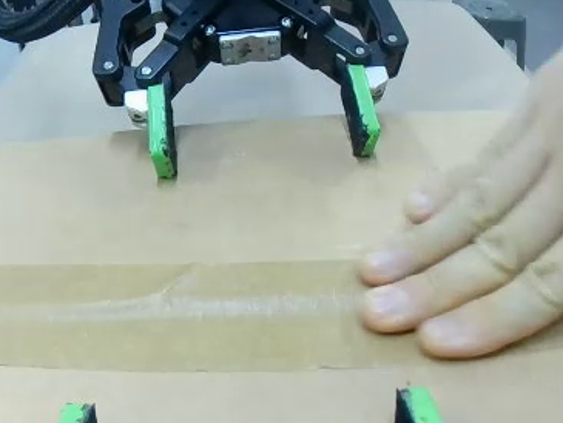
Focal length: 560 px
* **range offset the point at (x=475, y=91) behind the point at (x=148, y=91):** 0.24 m
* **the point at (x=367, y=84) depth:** 0.27 m
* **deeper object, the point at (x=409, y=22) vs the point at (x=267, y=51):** The point at (x=409, y=22)
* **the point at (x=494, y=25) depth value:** 1.91 m
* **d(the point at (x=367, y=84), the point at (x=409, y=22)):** 0.44 m
